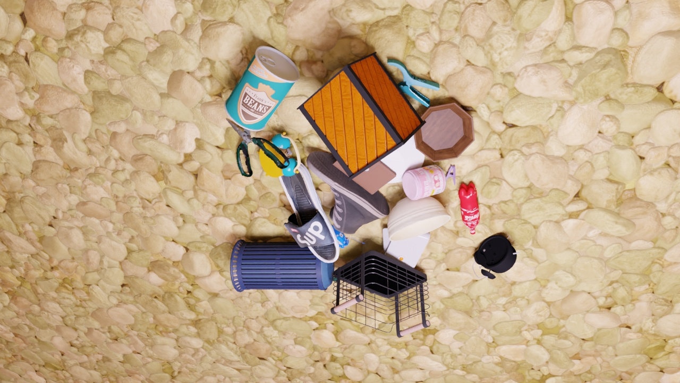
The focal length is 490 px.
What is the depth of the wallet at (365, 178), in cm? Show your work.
Opposite edges: (336, 161), (376, 192)
Physical span across the view ≈ 11.3 cm
Span in pixels = √((376 - 336)² + (192 - 161)²) = 51 px
Depth = focal length · physical span / span in pixels = 490 · 11.3 / 51 = 108.6 cm
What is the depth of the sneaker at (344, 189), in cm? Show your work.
Opposite edges: (318, 150), (354, 233)
Physical span across the view ≈ 21.3 cm
Span in pixels = √((354 - 318)² + (233 - 150)²) = 90 px
Depth = focal length · physical span / span in pixels = 490 · 21.3 / 90 = 116.0 cm
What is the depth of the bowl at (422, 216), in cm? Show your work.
Opposite edges: (387, 228), (448, 213)
Physical span across the view ≈ 14.7 cm
Span in pixels = √((448 - 387)² + (228 - 213)²) = 63 px
Depth = focal length · physical span / span in pixels = 490 · 14.7 / 63 = 114.3 cm
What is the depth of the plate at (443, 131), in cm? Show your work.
Opposite edges: (414, 136), (474, 136)
Physical span across the view ≈ 12.8 cm
Span in pixels = 474 - 414 = 60 px
Depth = focal length · physical span / span in pixels = 490 · 12.8 / 60 = 104.5 cm
